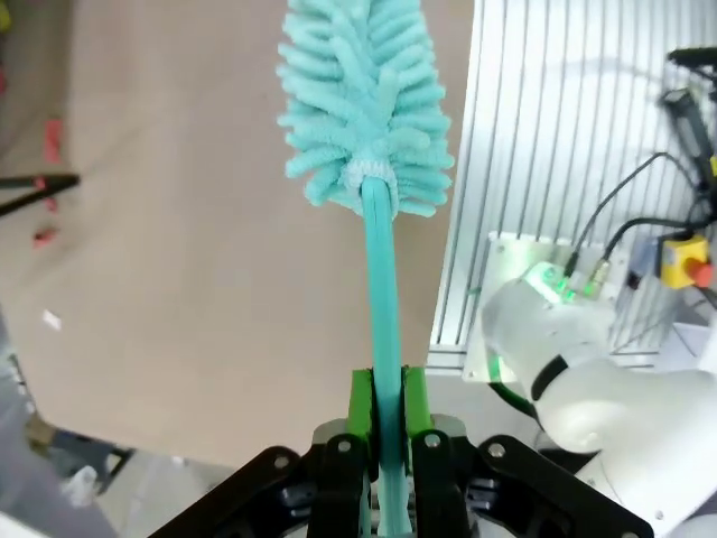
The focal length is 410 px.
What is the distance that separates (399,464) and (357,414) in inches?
1.03

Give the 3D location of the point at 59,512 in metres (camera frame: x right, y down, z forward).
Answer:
(-2.211, 1.729, 1.987)

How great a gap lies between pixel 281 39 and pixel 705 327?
0.81 m

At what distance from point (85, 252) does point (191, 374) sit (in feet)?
0.63

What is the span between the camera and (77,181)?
1.172ft

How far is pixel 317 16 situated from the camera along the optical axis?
131 millimetres

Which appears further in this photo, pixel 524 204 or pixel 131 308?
pixel 524 204

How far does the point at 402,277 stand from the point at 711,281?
0.57 m

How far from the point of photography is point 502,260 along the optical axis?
0.54 metres

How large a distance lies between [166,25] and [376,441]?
15.49 inches

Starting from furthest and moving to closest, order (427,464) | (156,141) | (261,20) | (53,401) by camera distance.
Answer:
(53,401)
(156,141)
(261,20)
(427,464)

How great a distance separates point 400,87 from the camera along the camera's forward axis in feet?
0.45

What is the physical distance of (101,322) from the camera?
16.74 inches

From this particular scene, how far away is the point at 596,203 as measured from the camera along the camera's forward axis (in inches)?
20.38

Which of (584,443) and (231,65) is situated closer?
(231,65)

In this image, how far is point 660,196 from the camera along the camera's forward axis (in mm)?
509

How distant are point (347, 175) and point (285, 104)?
0.804 ft

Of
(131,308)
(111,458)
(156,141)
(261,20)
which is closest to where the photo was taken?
(261,20)

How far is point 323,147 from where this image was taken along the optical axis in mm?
141

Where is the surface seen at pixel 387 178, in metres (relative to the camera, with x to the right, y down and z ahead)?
(0.008, -0.033, 0.137)

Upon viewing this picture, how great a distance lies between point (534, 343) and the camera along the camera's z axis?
450mm

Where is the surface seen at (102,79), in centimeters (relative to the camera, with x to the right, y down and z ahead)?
(-26.4, -20.0, 31.9)

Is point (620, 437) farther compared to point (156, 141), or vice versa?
point (156, 141)
